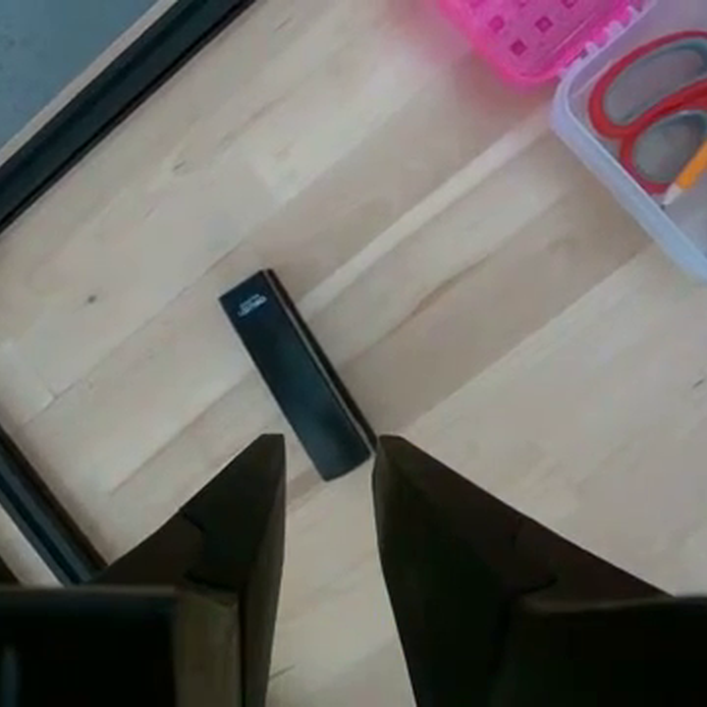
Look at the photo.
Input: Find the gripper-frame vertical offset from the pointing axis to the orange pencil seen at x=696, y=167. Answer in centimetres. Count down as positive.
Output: -3.7
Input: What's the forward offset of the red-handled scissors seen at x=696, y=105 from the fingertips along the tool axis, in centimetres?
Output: 25.8
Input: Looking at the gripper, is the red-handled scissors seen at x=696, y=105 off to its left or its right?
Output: right
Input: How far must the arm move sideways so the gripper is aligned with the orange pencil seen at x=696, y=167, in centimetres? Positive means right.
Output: +20.8
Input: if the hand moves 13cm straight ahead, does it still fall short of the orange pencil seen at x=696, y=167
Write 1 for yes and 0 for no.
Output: 1
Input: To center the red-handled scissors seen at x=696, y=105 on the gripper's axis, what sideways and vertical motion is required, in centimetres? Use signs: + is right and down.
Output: [+21.0, -6.8]
